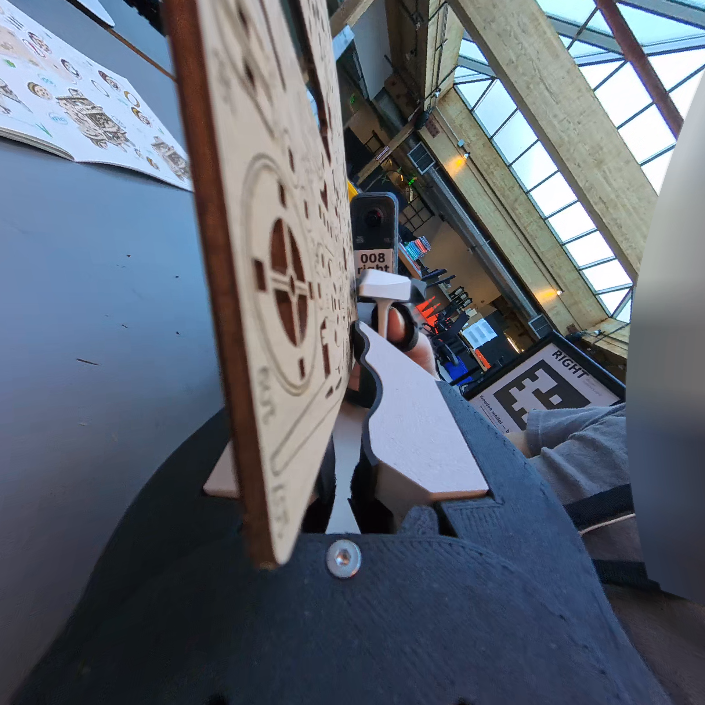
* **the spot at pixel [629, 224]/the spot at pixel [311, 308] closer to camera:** The spot at pixel [311, 308]
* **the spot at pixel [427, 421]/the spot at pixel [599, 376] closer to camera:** The spot at pixel [427, 421]
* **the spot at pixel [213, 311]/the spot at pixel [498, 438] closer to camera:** The spot at pixel [213, 311]
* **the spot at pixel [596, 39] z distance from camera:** 406.1 centimeters
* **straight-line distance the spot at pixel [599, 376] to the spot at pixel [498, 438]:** 76.8 centimeters
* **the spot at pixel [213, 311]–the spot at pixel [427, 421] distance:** 6.4 centimeters
